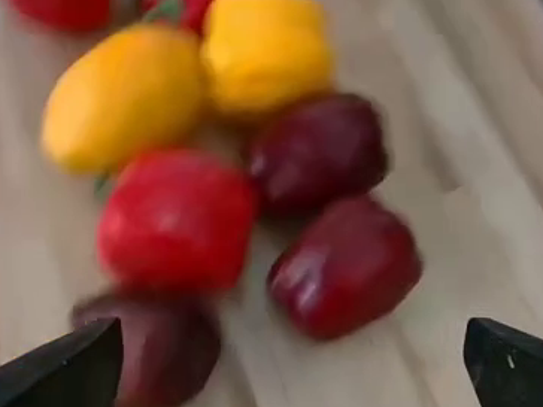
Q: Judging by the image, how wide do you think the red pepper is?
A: 0.071 meters
